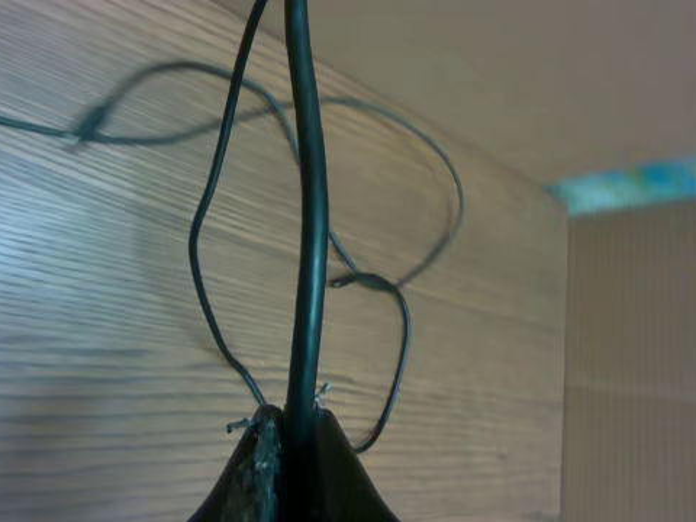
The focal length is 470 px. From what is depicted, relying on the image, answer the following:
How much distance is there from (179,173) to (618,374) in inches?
19.96

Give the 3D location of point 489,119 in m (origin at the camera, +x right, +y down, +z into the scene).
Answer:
(0.137, -0.139, 0.473)

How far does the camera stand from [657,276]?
0.537 meters

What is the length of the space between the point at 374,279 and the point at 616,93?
0.875 ft

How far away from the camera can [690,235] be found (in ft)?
1.711

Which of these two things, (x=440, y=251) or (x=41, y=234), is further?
(x=440, y=251)

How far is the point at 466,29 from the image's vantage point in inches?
14.21

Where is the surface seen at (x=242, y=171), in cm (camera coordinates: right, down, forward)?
(-7.7, -6.5, 33.8)

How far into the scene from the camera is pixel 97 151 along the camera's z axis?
0.277 m

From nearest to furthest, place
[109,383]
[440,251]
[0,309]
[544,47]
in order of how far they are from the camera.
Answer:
1. [0,309]
2. [109,383]
3. [544,47]
4. [440,251]

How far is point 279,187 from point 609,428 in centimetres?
45.1

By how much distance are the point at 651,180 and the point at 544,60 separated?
263mm

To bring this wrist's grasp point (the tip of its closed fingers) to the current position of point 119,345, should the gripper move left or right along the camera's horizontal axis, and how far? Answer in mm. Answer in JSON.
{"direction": "left", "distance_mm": 130}

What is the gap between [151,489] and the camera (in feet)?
0.913

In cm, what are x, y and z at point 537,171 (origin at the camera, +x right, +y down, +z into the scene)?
(21.8, -10.3, 56.4)

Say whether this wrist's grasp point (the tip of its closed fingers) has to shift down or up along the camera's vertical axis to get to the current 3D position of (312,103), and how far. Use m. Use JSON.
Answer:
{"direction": "up", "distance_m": 0.070}

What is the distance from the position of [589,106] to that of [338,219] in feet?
0.852

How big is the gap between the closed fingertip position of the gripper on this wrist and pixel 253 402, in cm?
24.7

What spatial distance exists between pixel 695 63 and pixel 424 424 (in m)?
0.362

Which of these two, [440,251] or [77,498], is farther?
[440,251]

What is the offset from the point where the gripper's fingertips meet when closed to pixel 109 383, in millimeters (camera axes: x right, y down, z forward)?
(-134, 39, 175)

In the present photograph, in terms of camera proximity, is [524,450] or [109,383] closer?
[109,383]

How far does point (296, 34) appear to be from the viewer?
0.107 meters

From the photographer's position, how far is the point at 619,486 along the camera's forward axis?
1.701 feet

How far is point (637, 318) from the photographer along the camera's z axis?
542mm

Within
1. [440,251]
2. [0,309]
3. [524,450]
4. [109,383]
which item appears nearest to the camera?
[0,309]

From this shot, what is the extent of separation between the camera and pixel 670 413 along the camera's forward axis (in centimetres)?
50.0
